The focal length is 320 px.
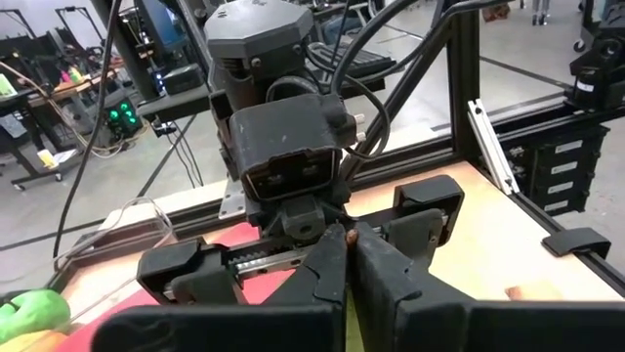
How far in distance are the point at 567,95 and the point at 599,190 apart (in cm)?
124.8

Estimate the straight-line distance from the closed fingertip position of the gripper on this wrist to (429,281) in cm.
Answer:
4.6

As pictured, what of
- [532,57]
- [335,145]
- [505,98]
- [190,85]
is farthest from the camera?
[532,57]

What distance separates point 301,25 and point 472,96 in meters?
0.388

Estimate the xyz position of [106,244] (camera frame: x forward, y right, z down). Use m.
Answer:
(0.575, -0.382, 0.120)

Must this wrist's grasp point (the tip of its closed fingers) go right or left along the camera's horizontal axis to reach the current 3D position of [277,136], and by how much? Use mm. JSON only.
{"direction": "left", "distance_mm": 27}

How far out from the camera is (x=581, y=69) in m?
0.513

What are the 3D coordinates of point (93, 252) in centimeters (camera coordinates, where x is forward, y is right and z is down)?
(56.4, -39.9, 13.2)

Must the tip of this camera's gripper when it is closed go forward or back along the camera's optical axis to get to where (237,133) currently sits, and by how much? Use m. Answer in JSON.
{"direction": "forward", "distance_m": 0.041}

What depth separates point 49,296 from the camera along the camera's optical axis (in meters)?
0.414

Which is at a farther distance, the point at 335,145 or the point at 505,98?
the point at 505,98

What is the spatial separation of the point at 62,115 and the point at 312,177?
454.0 cm

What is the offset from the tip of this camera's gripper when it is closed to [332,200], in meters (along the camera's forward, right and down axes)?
(0.071, 0.000, -0.007)

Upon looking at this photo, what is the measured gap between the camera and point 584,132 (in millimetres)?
521

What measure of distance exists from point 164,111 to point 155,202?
34.7 cm

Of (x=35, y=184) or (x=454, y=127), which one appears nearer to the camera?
(x=454, y=127)

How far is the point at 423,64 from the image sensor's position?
1.481 ft

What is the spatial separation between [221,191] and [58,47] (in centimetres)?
481.7

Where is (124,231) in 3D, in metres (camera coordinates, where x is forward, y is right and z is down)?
(0.595, -0.361, 0.098)

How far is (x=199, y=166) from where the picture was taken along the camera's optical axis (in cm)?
290.7

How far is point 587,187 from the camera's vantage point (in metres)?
0.570

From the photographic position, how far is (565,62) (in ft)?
8.824

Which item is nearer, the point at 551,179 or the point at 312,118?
the point at 312,118

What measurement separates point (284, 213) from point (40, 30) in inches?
216.97

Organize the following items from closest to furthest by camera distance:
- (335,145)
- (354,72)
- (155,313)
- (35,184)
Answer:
(155,313) < (335,145) < (354,72) < (35,184)

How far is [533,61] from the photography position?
9.474 feet

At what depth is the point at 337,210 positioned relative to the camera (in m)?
0.183
